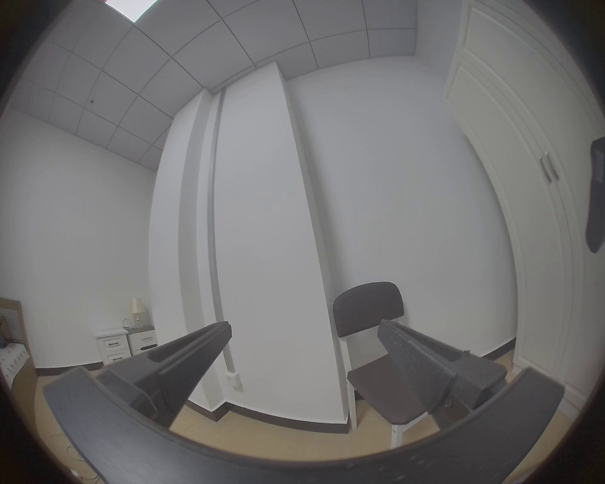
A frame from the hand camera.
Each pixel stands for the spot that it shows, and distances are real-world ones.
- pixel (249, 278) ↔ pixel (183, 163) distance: 101.1 cm
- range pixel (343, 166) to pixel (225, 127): 102.1 cm
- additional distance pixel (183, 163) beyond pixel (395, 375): 51.0 cm
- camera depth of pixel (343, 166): 102.2 cm
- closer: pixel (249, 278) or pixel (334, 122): pixel (249, 278)
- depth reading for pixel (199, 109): 112.4 cm
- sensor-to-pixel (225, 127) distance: 110.1 cm
